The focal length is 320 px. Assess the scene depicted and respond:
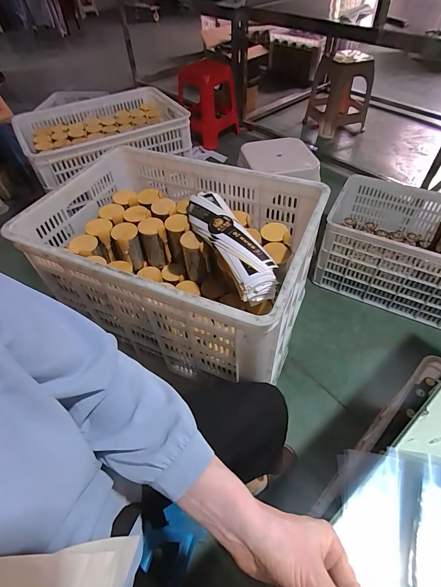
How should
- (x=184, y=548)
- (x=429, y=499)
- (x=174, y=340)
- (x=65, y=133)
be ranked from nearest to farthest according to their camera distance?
1. (x=429, y=499)
2. (x=174, y=340)
3. (x=184, y=548)
4. (x=65, y=133)

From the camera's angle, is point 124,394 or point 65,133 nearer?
point 124,394

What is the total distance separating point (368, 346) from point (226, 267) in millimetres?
847

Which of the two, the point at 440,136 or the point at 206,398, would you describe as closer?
the point at 206,398

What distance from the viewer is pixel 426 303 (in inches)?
47.20

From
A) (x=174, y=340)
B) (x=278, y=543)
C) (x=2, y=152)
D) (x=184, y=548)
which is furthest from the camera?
(x=2, y=152)

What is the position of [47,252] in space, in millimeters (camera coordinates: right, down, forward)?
(-340, -81, 625)

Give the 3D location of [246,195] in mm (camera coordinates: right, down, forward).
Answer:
(66, -255, 809)

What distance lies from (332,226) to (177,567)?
1137mm

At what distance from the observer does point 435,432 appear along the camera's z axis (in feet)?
1.566

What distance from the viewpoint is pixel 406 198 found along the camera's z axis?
137.0cm

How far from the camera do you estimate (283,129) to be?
2.298 metres

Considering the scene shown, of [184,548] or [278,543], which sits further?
[184,548]

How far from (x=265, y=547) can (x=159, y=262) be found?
2.343 ft

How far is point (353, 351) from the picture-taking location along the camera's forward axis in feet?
3.944

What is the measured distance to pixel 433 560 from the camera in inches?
14.94

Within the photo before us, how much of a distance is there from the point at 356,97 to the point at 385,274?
1.786 metres

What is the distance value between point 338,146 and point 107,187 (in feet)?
5.895

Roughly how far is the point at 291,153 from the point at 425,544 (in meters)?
1.251

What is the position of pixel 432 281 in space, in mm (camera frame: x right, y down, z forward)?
(759, -43, 1127)

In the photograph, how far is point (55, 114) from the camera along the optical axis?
49.13 inches

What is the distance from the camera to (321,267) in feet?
4.390

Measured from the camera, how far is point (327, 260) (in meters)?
1.304
